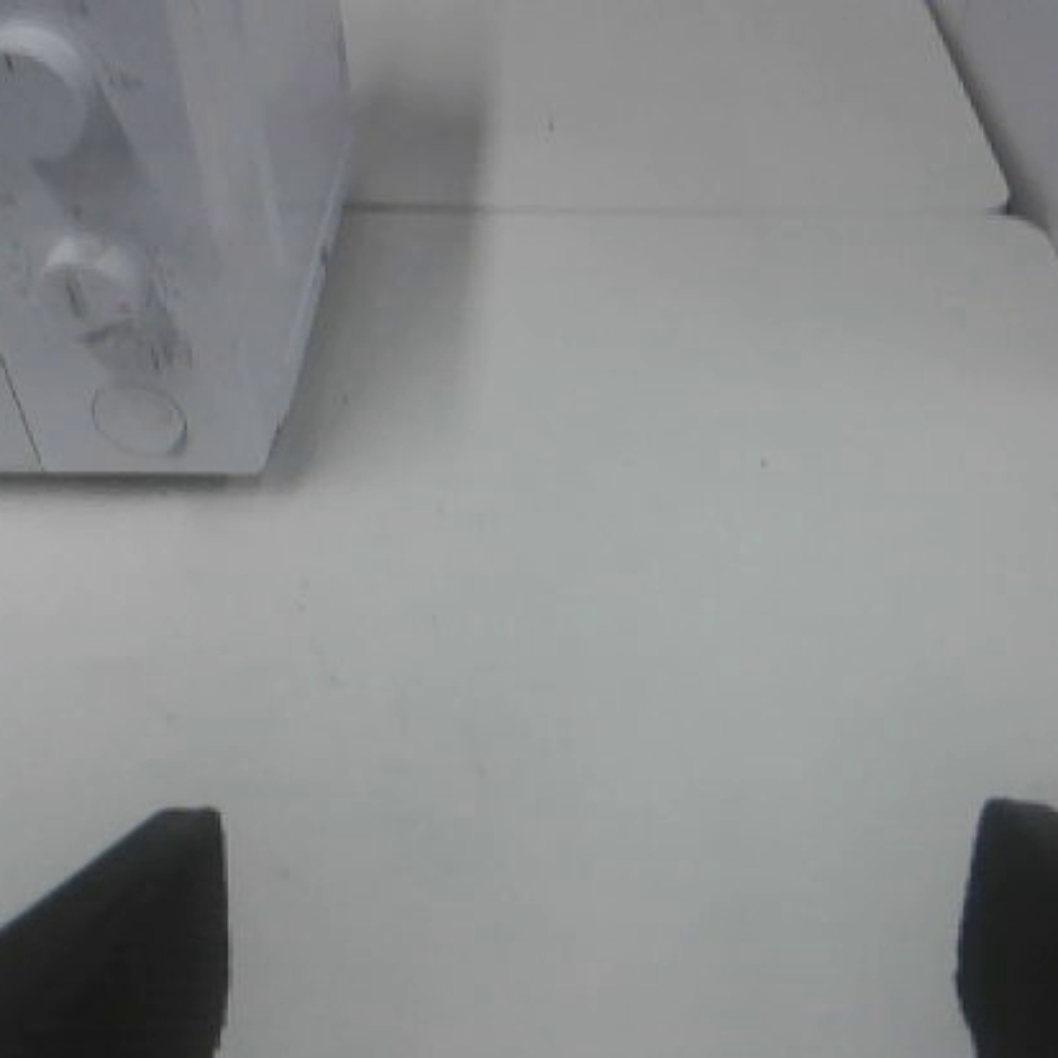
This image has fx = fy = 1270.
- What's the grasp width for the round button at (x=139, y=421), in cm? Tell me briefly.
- 3 centimetres, roughly.
